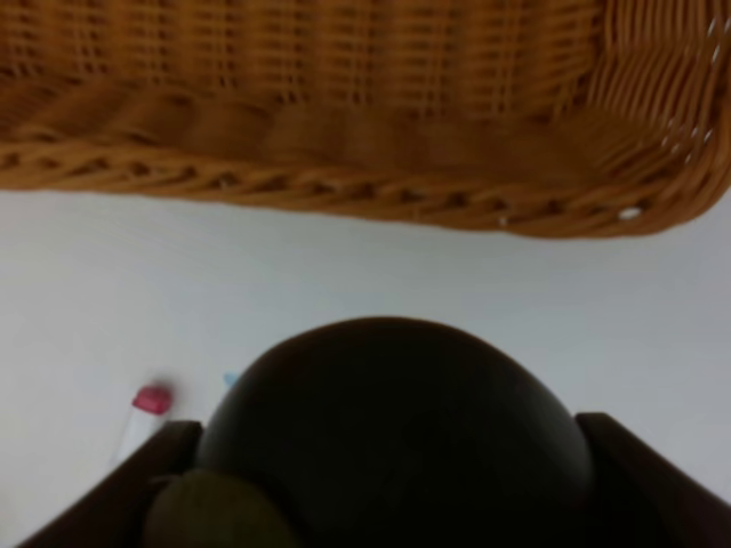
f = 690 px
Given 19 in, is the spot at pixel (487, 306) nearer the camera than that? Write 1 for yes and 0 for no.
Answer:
1
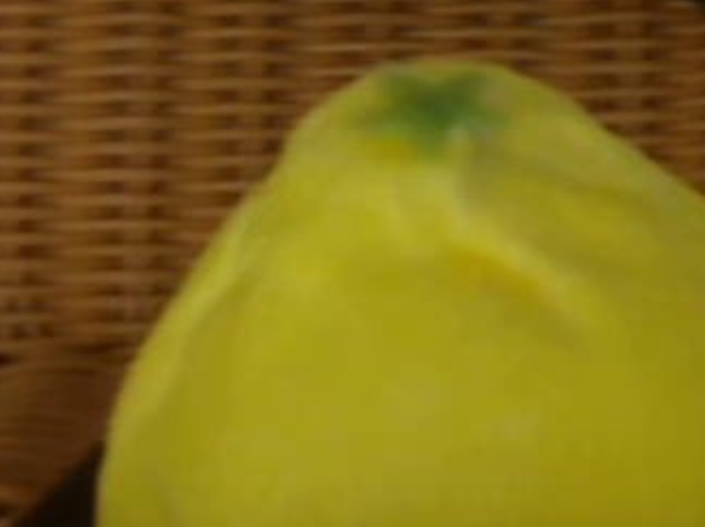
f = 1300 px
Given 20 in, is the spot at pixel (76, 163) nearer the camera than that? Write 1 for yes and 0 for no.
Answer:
1
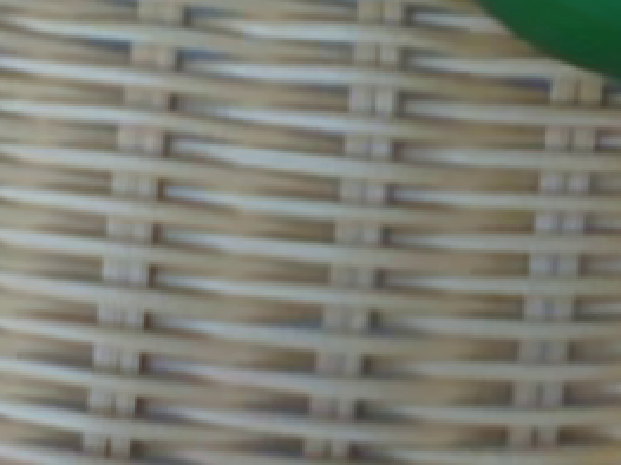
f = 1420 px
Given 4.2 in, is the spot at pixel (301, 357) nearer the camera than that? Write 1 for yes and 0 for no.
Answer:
0
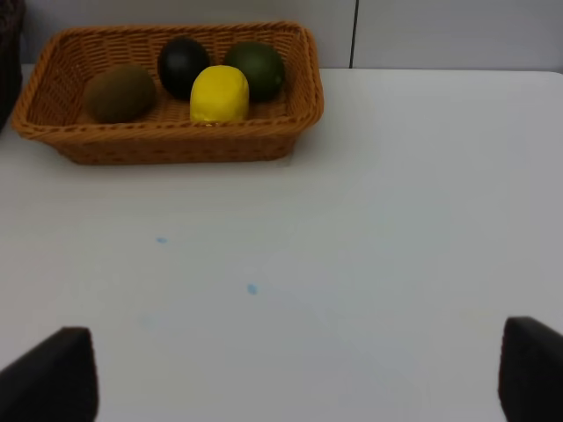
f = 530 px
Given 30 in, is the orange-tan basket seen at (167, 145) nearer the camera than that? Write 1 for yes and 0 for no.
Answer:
1
